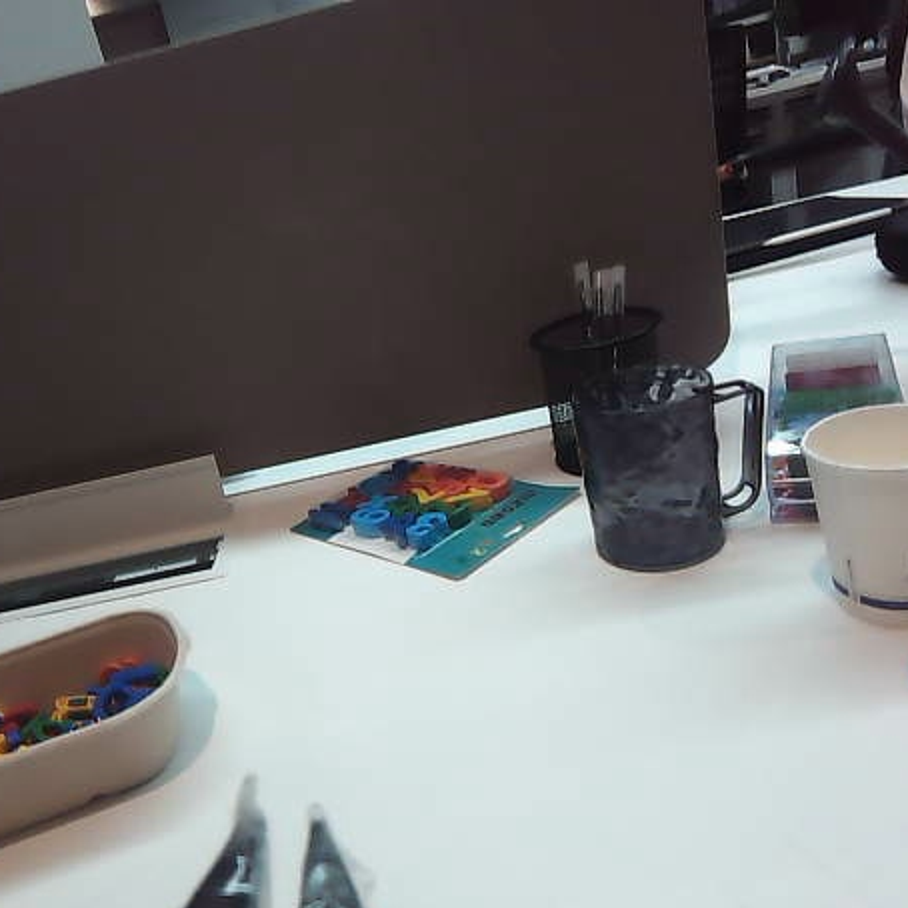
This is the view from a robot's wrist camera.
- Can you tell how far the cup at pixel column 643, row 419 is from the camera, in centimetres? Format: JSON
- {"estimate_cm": 48.0}
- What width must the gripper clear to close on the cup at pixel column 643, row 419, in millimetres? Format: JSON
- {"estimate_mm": 106}
